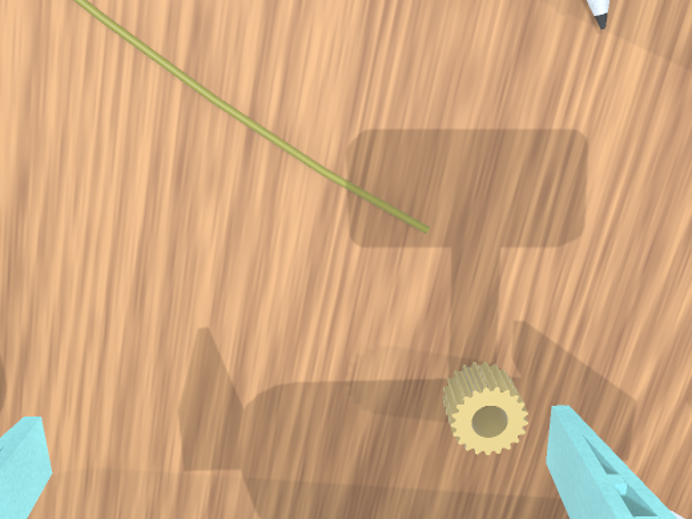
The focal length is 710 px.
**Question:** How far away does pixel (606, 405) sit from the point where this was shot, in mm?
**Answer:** 298 mm from the camera.

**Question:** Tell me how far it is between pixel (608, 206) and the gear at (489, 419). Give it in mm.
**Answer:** I get 97 mm.

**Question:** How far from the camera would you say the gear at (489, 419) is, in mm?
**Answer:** Roughly 288 mm from the viewpoint.

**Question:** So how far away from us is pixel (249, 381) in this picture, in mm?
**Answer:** It's roughly 290 mm from the lens.

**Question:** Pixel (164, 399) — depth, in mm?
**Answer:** Depth: 292 mm.

